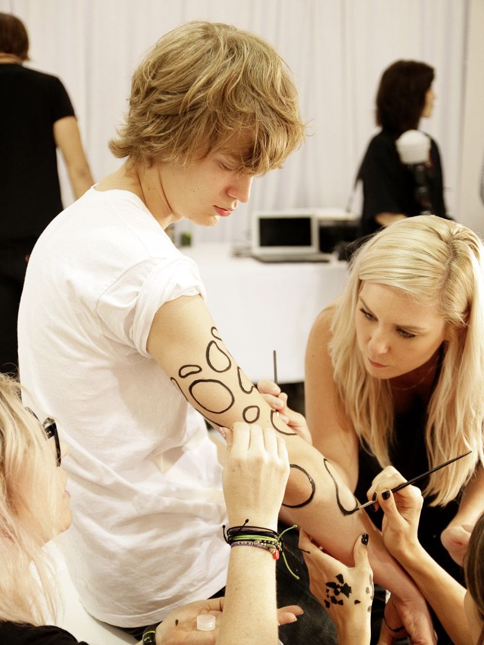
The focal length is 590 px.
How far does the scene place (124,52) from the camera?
377cm

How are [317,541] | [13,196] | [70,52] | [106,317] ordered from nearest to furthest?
1. [106,317]
2. [317,541]
3. [13,196]
4. [70,52]

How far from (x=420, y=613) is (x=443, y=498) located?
0.24m

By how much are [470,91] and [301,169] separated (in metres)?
1.24

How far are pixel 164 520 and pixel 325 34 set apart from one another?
3838 millimetres

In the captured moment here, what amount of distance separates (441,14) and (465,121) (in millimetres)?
762

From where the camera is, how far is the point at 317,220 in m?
3.03

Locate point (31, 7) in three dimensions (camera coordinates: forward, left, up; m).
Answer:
(3.61, 1.29, 1.92)

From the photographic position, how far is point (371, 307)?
3.86 ft

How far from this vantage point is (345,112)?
4137 mm

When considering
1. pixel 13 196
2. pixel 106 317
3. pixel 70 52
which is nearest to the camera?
pixel 106 317

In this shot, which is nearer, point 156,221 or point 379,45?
point 156,221

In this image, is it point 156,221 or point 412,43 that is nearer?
point 156,221

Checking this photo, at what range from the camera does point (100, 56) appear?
12.3 ft

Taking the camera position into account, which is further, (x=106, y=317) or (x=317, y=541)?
(x=317, y=541)

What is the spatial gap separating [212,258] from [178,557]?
2.23 metres

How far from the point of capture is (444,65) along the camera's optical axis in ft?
13.8

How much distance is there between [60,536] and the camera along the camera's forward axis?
990 mm

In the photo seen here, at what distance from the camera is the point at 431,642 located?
3.34 ft

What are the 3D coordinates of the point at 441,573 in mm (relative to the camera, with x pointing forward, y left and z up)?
(1018, -342, -431)

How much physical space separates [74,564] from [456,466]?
2.44ft

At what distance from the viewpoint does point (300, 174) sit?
4.20 metres

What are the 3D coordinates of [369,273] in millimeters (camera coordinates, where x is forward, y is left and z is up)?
(1190, -256, 98)
